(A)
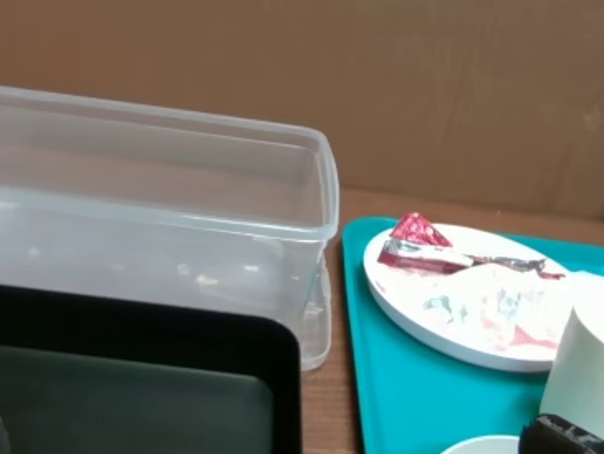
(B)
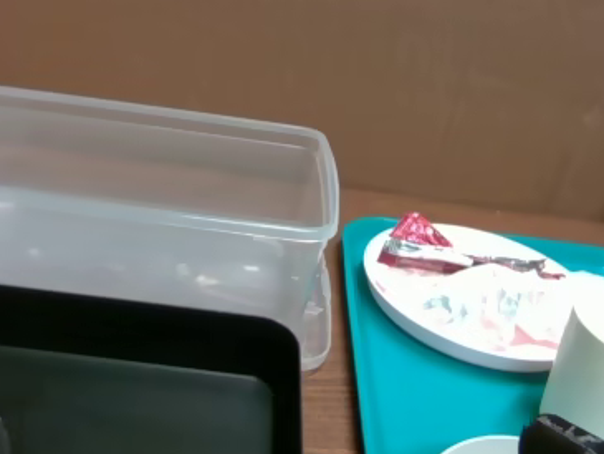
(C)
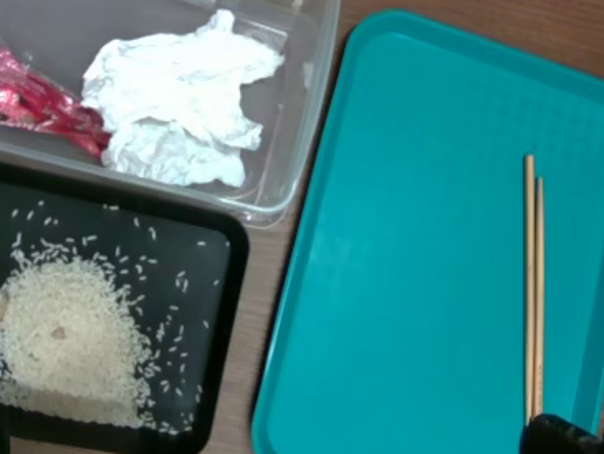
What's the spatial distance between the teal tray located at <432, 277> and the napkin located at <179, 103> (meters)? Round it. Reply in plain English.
About 0.26 meters.
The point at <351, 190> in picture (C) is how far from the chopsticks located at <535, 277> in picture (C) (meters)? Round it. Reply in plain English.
I'd say 0.19 meters.
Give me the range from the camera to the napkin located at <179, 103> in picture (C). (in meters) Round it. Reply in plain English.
The depth is 0.41 meters.
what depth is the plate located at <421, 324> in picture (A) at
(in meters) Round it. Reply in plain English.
Somewhere near 0.38 meters.
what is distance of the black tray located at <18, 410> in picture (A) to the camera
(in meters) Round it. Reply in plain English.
Close to 0.28 meters.
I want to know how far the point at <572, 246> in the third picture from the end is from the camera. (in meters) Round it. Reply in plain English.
Somewhere near 0.54 meters.
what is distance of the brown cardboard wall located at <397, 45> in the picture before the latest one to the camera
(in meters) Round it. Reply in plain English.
The depth is 0.56 meters.
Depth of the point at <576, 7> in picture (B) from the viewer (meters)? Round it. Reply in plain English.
That's 0.55 meters.
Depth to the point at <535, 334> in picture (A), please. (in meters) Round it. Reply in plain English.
0.38 meters, roughly.
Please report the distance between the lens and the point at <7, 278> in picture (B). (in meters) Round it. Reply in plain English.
Around 0.33 meters.
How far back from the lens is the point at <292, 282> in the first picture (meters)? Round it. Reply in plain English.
I'd estimate 0.32 meters.
